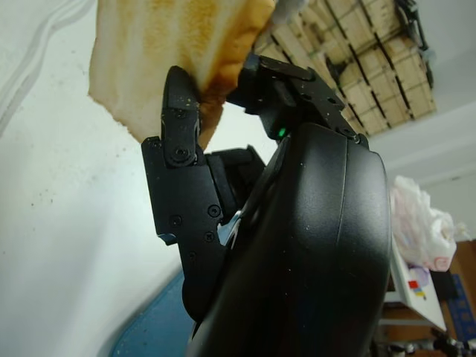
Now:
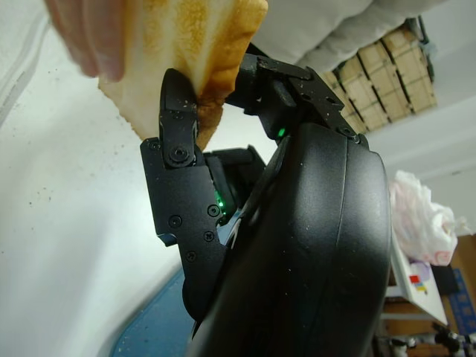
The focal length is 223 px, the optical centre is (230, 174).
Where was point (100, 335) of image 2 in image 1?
[98, 338]
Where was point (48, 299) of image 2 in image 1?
[48, 300]
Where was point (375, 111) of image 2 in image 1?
[375, 116]
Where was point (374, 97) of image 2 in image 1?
[373, 102]
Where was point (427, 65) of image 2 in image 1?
[426, 72]
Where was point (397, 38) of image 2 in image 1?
[396, 44]
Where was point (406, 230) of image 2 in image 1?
[405, 235]
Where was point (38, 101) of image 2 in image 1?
[41, 104]
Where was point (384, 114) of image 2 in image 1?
[383, 119]
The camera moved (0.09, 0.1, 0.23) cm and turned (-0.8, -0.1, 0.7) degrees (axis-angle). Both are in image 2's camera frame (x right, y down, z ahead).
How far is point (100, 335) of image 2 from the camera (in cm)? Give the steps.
In image 1: (98, 338)
Lens distortion: small
Corrected for the turn = (98, 338) rotated by (0.8, 0.1, -0.7) degrees = (102, 335)
Disparity in x = 102 - 100 = 2 px, too small to triangulate
Estimated depth ≈ 17.3 cm
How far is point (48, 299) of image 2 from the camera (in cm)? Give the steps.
In image 1: (48, 300)
Lens distortion: small
Corrected for the turn = (48, 300) rotated by (0.8, 0.1, -0.7) degrees = (52, 298)
Disparity in x = 52 - 48 = 4 px, too small to triangulate
Estimated depth ≈ 15.9 cm
